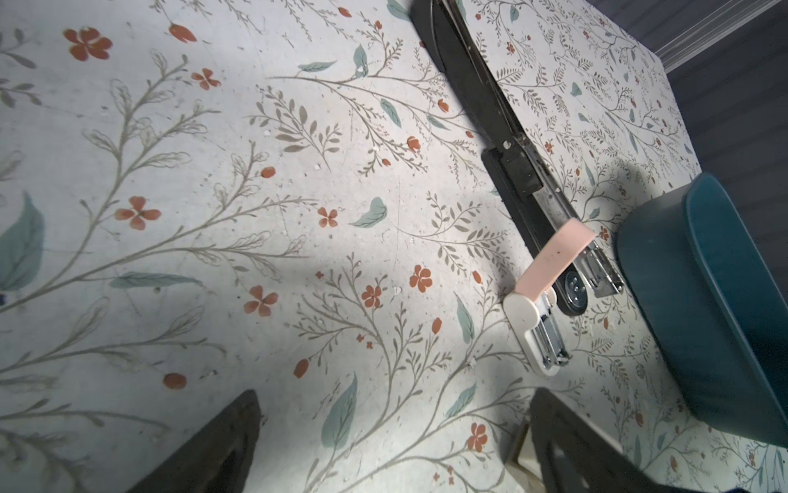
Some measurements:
Which way, left or right, would I slide the gripper in a photo edit to move it away from the long black stapler at (x=502, y=140)?
A: right B: left
B
Would swinging the camera left bring the pink-and-white stapler at (x=550, y=264) closer to the middle of the image?
A: no B: yes
A
Which has less clearance from the photo's bottom edge, the pink-and-white stapler at (x=550, y=264) or the long black stapler at (x=502, y=140)?
A: the pink-and-white stapler B: the long black stapler
A
